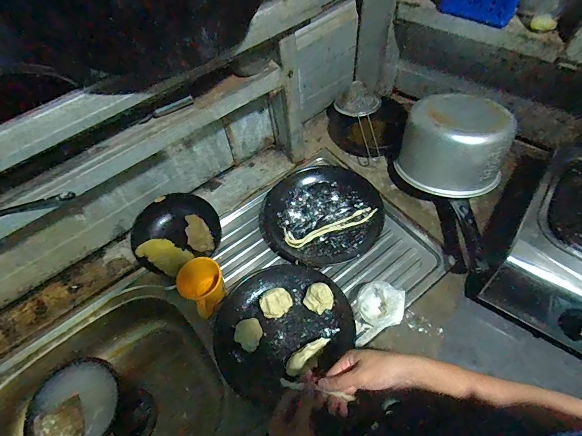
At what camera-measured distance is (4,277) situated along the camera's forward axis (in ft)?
2.143

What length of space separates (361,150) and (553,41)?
41.5cm

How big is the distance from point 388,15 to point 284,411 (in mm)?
790

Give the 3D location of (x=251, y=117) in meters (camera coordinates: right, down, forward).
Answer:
(-0.087, -0.225, 0.766)

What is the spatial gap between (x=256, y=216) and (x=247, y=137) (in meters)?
0.189

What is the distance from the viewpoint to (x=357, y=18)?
2.541ft

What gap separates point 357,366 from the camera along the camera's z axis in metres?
0.433

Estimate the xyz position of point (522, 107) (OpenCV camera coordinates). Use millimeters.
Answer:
(531, -253, 750)

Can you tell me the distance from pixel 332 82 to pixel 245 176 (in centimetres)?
32.9

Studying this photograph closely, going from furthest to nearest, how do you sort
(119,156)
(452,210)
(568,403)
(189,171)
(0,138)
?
(189,171)
(452,210)
(119,156)
(0,138)
(568,403)

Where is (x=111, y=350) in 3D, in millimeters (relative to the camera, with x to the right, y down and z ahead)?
(-388, 287, 727)

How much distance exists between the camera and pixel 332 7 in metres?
0.713

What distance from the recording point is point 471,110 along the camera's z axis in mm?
843

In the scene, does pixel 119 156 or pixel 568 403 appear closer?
pixel 568 403

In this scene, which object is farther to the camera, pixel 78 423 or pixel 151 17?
pixel 78 423

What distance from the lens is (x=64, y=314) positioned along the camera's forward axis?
70.6cm

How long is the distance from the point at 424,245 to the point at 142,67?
2.038 ft

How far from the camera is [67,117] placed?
0.448 meters

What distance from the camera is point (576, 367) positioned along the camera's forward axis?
0.557 metres

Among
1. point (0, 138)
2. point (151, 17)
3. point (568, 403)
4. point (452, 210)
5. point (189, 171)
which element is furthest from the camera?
point (189, 171)

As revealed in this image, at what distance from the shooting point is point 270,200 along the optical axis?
786mm

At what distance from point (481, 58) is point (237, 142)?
1.893ft

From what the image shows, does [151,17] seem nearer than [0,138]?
No
